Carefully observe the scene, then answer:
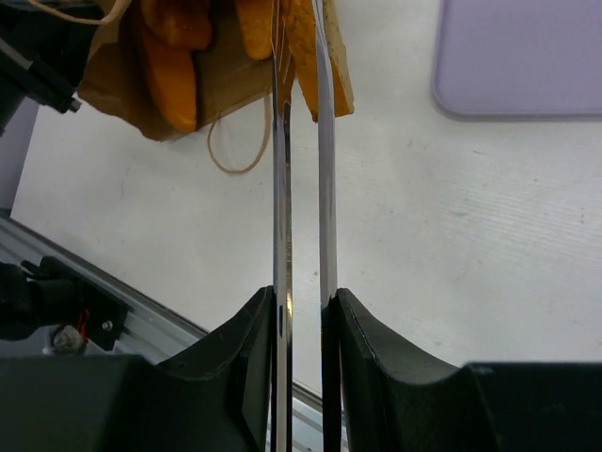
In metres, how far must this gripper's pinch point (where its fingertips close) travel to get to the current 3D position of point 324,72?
0.085

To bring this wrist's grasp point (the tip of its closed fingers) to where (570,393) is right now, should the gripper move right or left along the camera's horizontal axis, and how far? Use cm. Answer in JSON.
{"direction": "right", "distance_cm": 2.4}

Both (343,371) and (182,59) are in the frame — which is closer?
(343,371)

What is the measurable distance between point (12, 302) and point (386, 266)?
1.402 feet

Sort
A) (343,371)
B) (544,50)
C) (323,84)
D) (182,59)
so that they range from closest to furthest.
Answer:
(343,371)
(323,84)
(544,50)
(182,59)

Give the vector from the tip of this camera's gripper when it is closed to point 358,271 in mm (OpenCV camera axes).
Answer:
(52, 22, 221)

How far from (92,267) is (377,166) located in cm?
44.1

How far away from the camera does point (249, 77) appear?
1.436 feet

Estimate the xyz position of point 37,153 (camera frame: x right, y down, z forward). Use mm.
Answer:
(-463, -135, 624)

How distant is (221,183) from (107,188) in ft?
0.687

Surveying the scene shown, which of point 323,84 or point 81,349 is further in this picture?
point 81,349

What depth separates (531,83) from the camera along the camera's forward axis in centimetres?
31.3

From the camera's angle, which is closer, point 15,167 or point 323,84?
point 323,84

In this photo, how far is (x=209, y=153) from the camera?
18.22 inches

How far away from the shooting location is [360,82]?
382 mm

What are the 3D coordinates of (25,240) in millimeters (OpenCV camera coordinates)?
(-477, 15, 616)

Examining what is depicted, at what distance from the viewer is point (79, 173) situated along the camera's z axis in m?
0.571

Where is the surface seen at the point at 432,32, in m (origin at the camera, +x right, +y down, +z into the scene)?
(0.119, -0.192, 0.354)

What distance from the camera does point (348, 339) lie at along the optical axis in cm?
10.0

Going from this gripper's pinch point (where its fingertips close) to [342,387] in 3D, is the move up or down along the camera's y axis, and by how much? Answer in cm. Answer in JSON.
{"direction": "down", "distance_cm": 3.0}

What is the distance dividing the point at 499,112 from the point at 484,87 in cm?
2.8

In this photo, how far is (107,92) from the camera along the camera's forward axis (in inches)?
15.28

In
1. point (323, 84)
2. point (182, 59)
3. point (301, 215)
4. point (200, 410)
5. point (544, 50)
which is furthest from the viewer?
point (182, 59)

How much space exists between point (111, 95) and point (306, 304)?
0.306m

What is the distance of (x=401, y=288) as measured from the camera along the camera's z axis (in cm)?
35.1

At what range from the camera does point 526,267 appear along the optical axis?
308mm

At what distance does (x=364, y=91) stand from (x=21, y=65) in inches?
11.34
